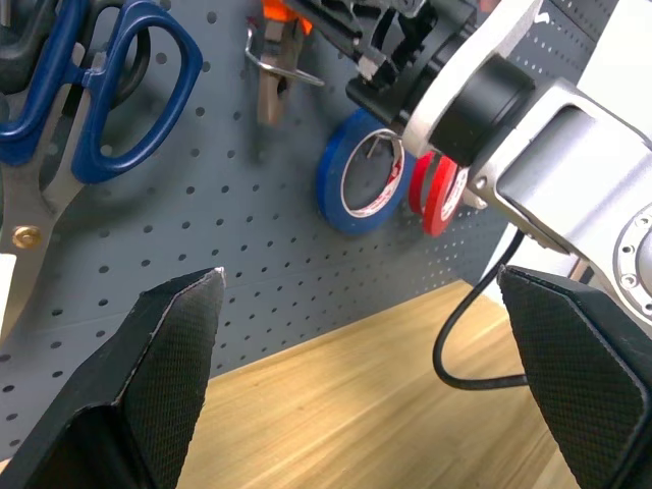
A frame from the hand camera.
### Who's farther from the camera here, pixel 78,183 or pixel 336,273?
pixel 336,273

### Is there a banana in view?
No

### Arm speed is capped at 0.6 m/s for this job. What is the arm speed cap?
The arm speed is capped at 0.6 m/s.

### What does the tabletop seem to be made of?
Light-coloured wood

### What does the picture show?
A gripper's dark fingers frame a wooden work surface and a grey pegboard with blue-handled scissors and rolls of tape hanging on it, with part of a robot arm at the upper right.

